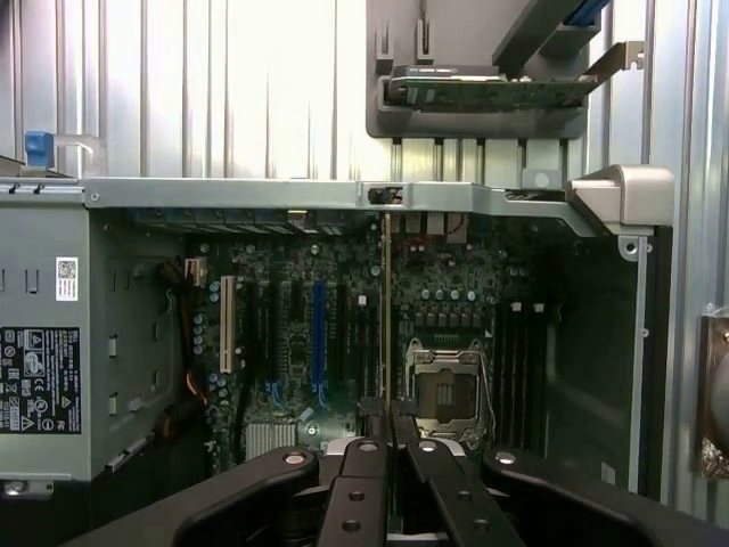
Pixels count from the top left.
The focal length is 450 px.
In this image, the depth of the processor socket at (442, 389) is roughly 40.8 centimeters.
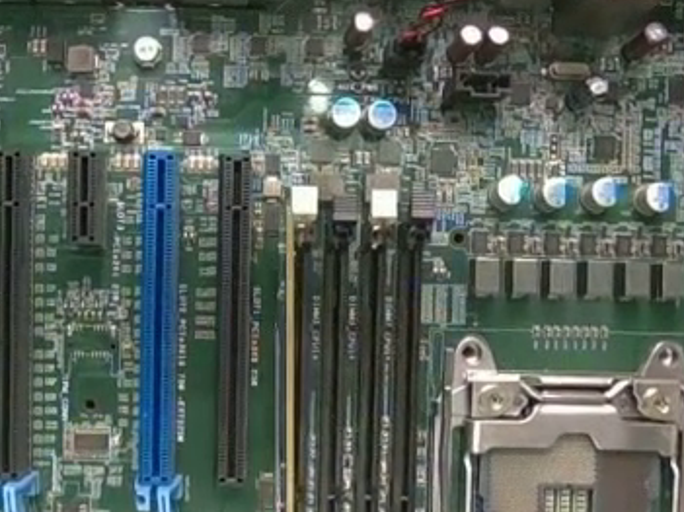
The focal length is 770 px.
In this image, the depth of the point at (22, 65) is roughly 20.9 centimeters.
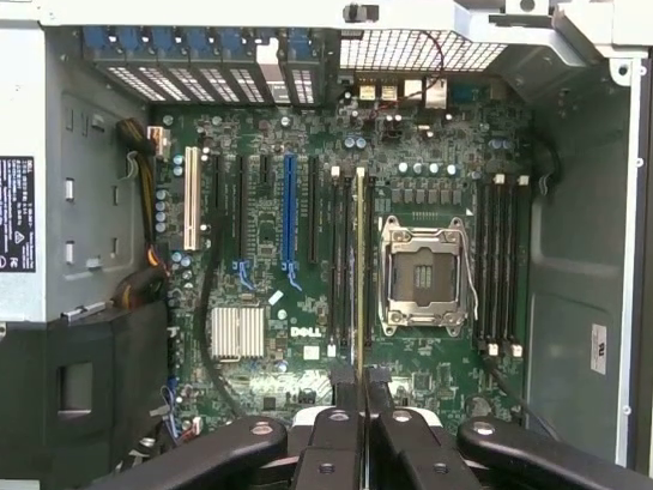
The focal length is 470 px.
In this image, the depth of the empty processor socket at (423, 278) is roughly 40.3 centimeters.
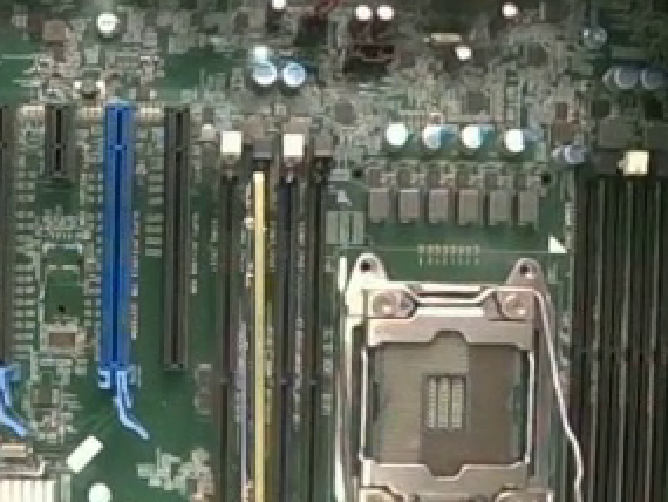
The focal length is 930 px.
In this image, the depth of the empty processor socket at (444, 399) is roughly 32.9 centimeters.
